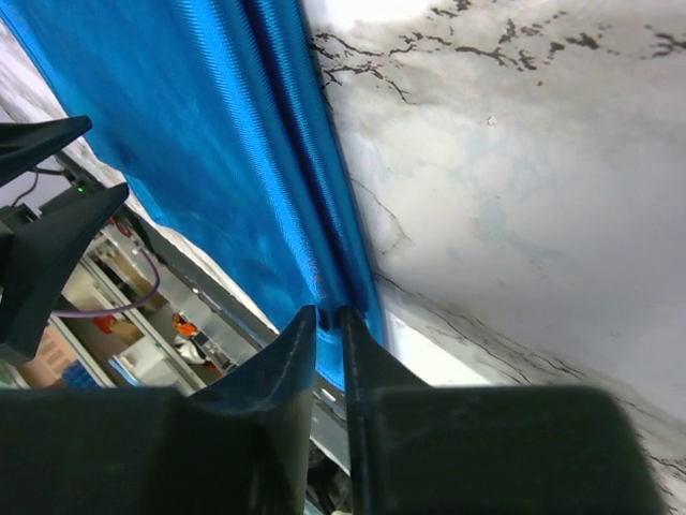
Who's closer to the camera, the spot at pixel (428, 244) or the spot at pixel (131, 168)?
spot at pixel (428, 244)

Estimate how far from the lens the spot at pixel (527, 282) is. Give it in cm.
9.4

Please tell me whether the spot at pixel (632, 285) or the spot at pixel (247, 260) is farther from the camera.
spot at pixel (247, 260)

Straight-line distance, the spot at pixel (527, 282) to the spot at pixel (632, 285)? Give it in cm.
2.2

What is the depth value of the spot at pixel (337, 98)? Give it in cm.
9.7

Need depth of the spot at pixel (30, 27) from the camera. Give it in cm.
21.8

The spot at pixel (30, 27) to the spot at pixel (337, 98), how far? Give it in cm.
22.0

